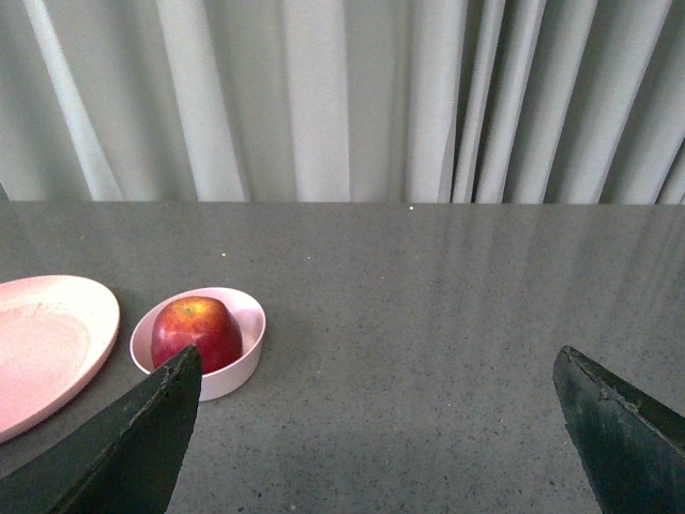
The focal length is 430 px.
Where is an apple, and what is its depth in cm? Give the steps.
Pixel: (200, 321)
Edges: (152, 334), (241, 334)
Span in the image = 241 - 152 = 89 px
Actual span ≈ 7.5 cm
Distance from the camera = focal length × actual span / span in the image = 430 × 7.5 / 89 = 36.2 cm
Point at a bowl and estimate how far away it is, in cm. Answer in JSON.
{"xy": [219, 382], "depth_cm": 36.3}
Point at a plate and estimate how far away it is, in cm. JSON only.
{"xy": [58, 318], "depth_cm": 46.0}
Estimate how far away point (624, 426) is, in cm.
7.8
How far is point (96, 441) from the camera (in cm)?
6.8
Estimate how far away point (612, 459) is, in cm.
8.1
